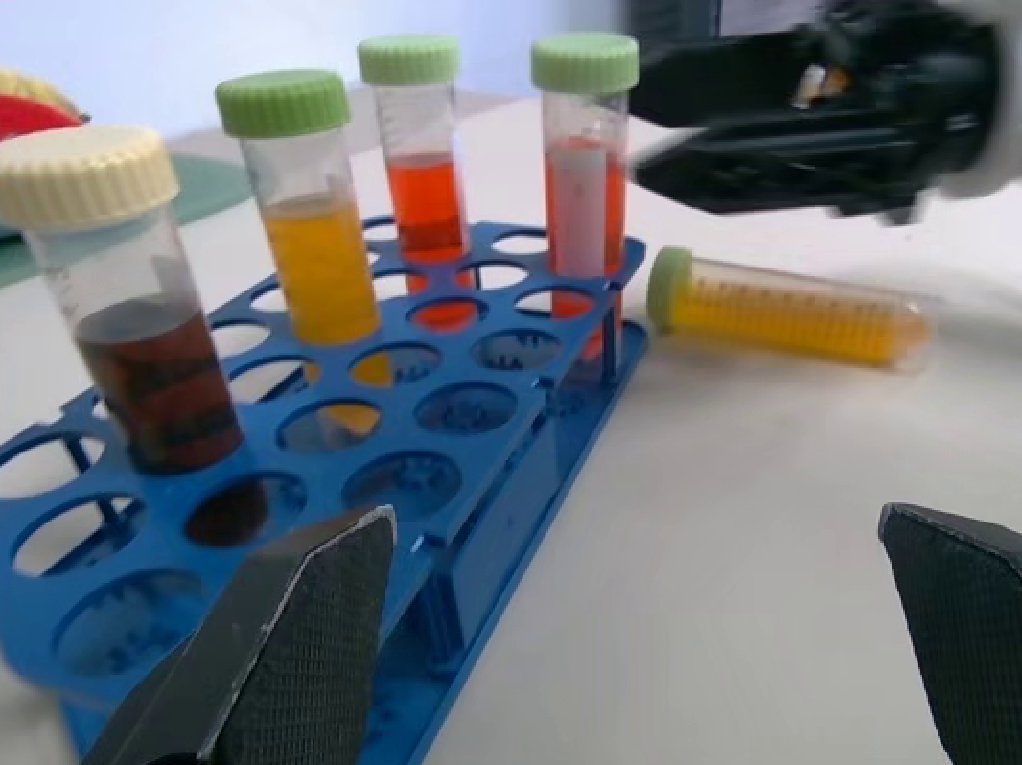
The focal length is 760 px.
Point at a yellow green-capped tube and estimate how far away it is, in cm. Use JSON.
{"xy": [785, 313], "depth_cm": 31.1}
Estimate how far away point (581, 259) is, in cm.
27.1
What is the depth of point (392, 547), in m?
0.10
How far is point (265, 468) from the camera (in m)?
0.19
